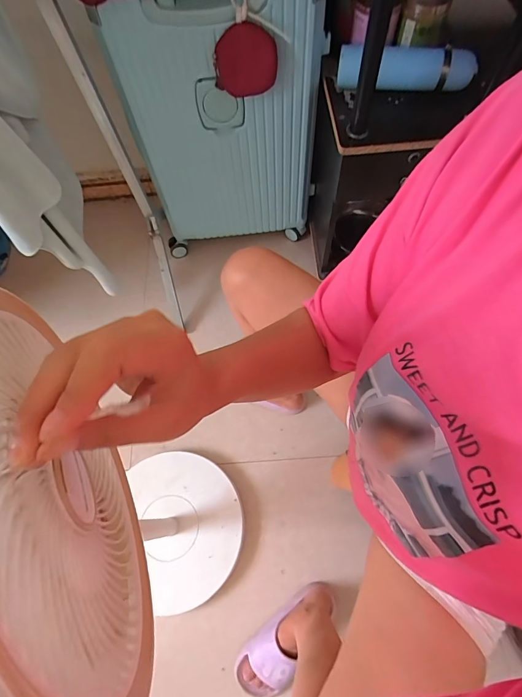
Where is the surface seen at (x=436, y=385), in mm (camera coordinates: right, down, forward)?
(110, 23, 230)

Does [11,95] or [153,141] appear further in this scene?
[153,141]

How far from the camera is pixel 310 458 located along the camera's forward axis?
0.919 metres

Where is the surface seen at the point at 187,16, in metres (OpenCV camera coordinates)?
(-0.128, -0.578, 0.637)

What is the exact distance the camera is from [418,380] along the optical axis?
0.240 metres

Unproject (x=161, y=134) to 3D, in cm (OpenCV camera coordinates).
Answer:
(-22.3, -48.0, 82.3)

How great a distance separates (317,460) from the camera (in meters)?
0.917

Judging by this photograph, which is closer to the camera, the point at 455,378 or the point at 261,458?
the point at 455,378

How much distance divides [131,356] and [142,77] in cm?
79.8

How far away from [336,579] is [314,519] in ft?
0.422

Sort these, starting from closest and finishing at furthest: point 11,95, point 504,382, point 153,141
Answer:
point 504,382
point 11,95
point 153,141

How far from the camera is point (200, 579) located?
80.2cm

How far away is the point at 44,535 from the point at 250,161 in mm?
943

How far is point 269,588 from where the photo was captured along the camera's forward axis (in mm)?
801

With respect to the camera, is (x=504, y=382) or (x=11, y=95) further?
(x=11, y=95)

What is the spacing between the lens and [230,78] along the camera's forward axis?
2.318ft

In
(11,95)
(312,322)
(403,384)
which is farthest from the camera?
(11,95)

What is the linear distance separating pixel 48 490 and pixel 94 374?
0.086 metres

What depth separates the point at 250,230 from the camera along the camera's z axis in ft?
3.771

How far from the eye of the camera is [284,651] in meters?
0.704

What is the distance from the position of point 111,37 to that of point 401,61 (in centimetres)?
53.7

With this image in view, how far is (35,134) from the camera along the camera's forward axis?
2.314 ft

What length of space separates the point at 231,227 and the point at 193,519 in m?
0.815
